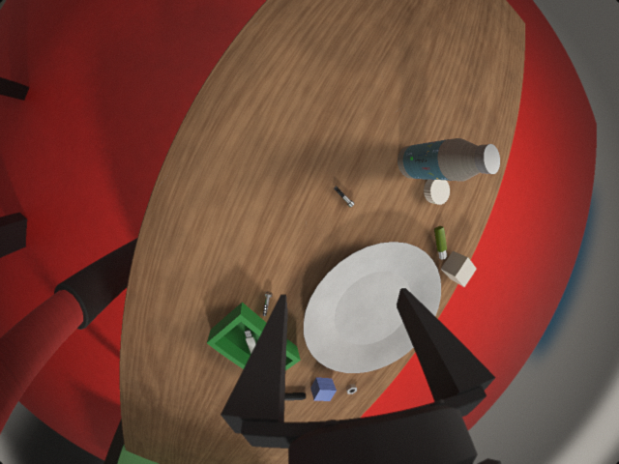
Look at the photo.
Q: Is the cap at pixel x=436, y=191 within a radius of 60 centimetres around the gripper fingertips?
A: Yes.
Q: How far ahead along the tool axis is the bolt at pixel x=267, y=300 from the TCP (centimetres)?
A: 14.9 centimetres ahead.
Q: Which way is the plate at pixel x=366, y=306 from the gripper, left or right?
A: Should be right.
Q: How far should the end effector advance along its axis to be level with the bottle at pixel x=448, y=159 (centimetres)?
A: Something like 12.1 centimetres.
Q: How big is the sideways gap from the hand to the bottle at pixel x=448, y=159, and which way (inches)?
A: It comes to 5.2 inches to the right.
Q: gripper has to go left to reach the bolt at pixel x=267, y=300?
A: Yes.
